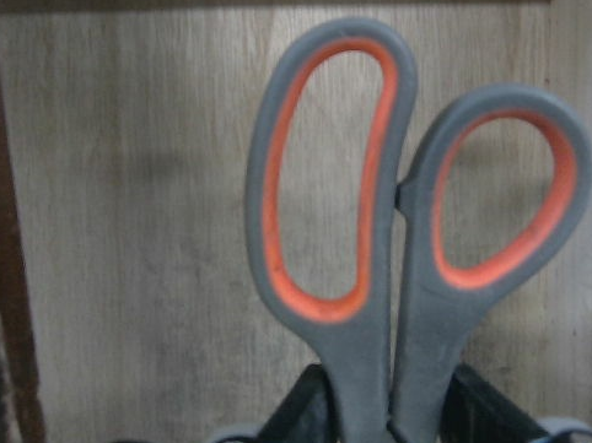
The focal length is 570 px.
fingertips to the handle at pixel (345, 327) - 42 mm
